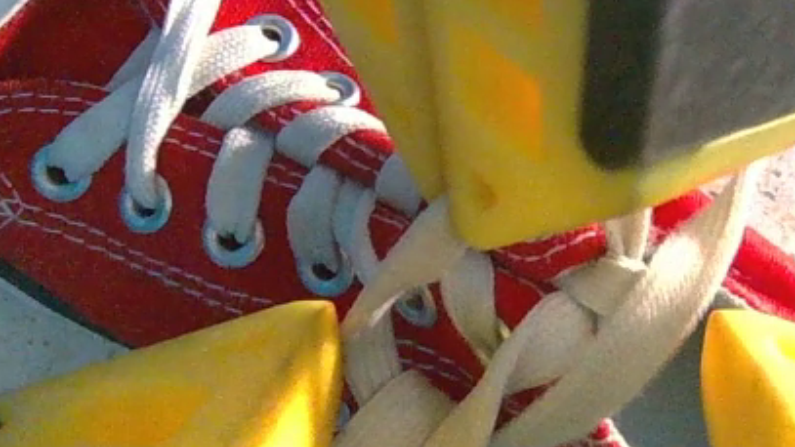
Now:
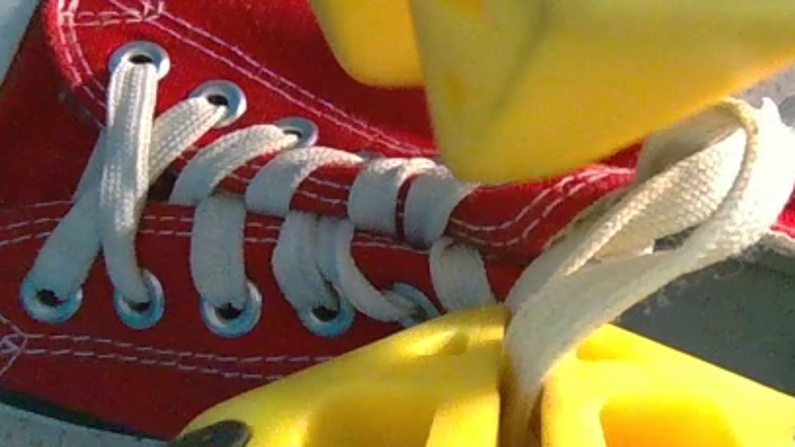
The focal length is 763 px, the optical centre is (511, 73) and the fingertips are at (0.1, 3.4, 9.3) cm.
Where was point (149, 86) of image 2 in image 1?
[211, 2]
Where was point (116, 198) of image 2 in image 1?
[153, 100]
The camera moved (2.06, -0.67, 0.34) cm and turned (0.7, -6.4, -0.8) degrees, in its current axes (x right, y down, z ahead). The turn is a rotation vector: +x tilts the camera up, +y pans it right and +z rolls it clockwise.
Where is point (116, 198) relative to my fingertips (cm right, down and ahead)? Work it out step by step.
Same point in image 1: (153, 100)
Lens distortion: small
With the camera's turn undone = (153, 100) rotated by (-0.7, 6.4, 0.8) degrees = (252, 104)
Shift in x = 252 - 116 = 136 px
Pixels from centre = 252 - 511 = -259 px
Depth = (focal length * move right - pixels from centre * move ahead) / shift = (763 * 2.06 - (-259) * 0.34) / 136 = (1571.78 - (-88.06)) / 136 = 1659.84 / 136 = 12.2 cm
Right of the camera = (x - centre x) * depth / focal length = (116 - 511) * 12.2 / 763 = -6.3 cm
Down from the camera = (y - centre y) * depth / focal length = (198 - 73) * 12.2 / 763 = 2.0 cm
Offset = (right, down, depth) - fingertips = (-6.3, 2.0, 12.2) - (0.1, 3.4, 9.3) = (-6.4, -1.4, 2.9) cm
Is that point where the fingertips would close? no
